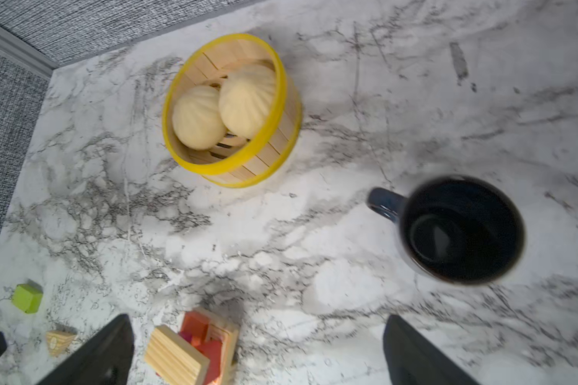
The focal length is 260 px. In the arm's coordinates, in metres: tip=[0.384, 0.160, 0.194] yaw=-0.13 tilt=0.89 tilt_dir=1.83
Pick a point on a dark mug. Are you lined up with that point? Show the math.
Dark mug: pixel (459, 229)
Going straight down, the gripper lands at: (334, 299)
Error right in the image ~ 0.108 m
Error up in the image ~ 0.052 m
Image right, in the arm's axes = (cos(yaw), sin(yaw)) = (cos(-0.13), sin(-0.13)) = (0.992, -0.130)
Image up, in the arm's axes = (-sin(yaw), cos(yaw)) = (0.130, 0.992)
Move = error right * image right + error up * image up = 0.108 * (0.992, -0.130) + 0.052 * (0.130, 0.992) = (0.114, 0.038) m
Target = tip + move = (0.384, 0.160) + (0.114, 0.038) = (0.498, 0.198) m
Distance to move = sqrt(0.114**2 + 0.038**2) = 0.120 m
Lined up (within 0.02 m)? 0.120 >= 0.02, so no
